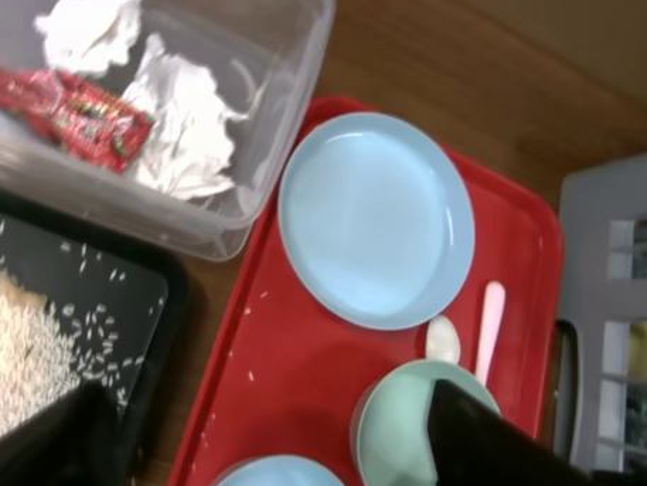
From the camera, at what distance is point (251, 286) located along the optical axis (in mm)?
353

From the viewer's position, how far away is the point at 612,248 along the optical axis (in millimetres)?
443

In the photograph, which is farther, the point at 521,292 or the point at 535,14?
the point at 535,14

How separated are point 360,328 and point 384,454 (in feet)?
0.320

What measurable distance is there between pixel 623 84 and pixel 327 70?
0.392m

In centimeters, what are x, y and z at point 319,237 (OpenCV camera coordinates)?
(-0.5, -0.5, 38.4)

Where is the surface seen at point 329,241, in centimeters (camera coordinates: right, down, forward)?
(0.4, -0.1, 38.7)

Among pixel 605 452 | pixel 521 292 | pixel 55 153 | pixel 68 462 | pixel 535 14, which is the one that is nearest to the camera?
pixel 68 462

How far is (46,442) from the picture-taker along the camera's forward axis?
6.4 centimetres

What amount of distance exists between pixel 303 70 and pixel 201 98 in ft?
0.320

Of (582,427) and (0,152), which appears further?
(582,427)

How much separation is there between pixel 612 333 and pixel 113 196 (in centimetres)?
41.9

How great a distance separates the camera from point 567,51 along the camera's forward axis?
0.555m

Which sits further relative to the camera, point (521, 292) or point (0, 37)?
point (521, 292)

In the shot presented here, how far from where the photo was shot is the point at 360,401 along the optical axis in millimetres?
366

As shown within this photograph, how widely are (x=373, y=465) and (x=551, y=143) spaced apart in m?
0.389

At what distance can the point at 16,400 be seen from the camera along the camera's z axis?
0.273 m

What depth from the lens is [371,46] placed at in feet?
1.484

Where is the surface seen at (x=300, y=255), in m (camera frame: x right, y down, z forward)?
(-0.019, 0.010, 0.371)

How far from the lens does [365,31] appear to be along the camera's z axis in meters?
0.453

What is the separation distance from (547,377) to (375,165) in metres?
0.251

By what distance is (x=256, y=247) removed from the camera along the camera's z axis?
0.355 m

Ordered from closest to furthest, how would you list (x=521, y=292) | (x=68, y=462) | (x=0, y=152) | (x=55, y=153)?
(x=68, y=462) → (x=55, y=153) → (x=0, y=152) → (x=521, y=292)
